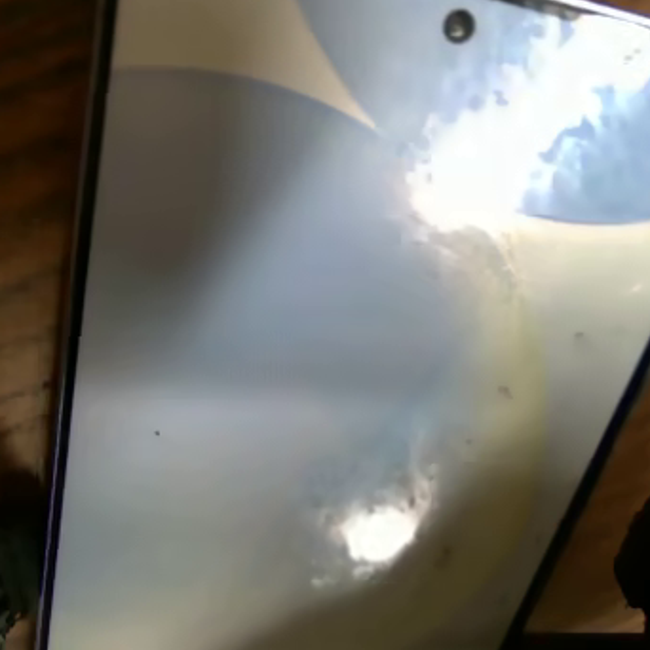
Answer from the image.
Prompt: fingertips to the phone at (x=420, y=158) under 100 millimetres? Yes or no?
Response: Yes

